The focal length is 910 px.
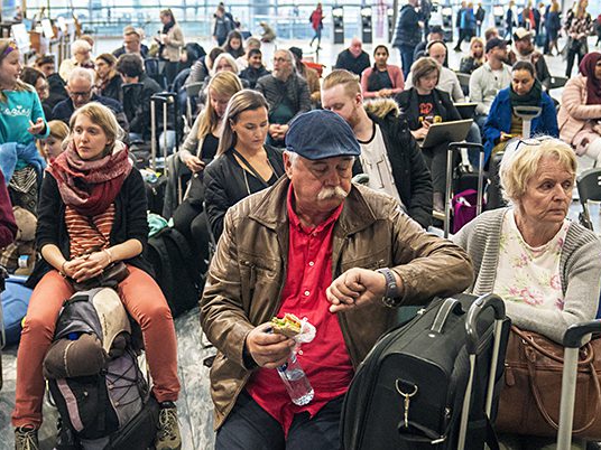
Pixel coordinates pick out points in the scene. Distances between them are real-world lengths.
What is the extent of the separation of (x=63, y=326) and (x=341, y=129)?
1.48m

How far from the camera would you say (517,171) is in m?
3.26

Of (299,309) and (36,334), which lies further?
(36,334)

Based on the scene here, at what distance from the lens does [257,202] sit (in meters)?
2.76

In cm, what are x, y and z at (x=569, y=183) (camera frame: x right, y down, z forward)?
(94, -15, 322)

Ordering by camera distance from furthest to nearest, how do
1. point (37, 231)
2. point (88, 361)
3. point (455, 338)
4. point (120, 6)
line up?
1. point (120, 6)
2. point (37, 231)
3. point (88, 361)
4. point (455, 338)

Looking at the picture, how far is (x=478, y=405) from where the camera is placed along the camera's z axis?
8.82 feet

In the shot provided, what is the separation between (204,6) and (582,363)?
102ft

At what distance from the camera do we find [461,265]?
102 inches

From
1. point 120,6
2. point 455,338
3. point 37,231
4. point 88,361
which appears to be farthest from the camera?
point 120,6

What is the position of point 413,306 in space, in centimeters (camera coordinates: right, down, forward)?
(33, 24, 267)

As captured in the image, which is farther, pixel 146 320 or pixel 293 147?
pixel 146 320

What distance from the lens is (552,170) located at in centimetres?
320

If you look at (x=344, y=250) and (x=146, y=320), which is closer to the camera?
(x=344, y=250)

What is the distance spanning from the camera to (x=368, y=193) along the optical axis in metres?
2.72

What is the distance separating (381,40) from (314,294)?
30.0 m

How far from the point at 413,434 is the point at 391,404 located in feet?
0.30

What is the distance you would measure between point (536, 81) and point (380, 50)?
396 centimetres

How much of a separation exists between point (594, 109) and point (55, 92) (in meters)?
4.96

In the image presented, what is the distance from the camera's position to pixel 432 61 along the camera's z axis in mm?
7177

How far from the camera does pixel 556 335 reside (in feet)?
10.5

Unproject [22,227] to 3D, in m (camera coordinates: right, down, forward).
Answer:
(-1.73, 0.02, 5.65)

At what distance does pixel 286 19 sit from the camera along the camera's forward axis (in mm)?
32655
